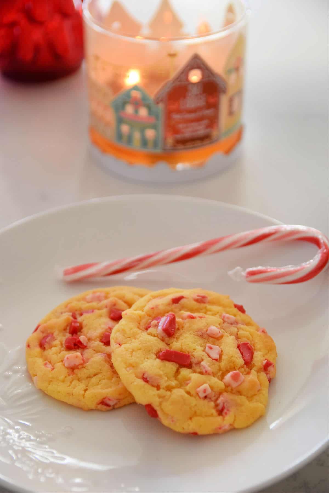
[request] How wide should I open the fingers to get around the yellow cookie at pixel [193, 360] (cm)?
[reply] It's about 7.2 centimeters across.
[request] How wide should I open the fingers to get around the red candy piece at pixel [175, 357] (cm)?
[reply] It's about 0.5 centimeters across.
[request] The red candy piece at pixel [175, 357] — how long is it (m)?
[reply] Probably 0.014 meters.
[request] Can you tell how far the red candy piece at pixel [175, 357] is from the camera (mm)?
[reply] Close to 371 millimeters.
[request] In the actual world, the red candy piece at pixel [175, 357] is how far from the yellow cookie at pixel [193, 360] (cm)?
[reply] I'd say 0.9 centimeters.
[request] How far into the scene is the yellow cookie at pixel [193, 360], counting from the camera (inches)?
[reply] Depth: 14.7 inches.
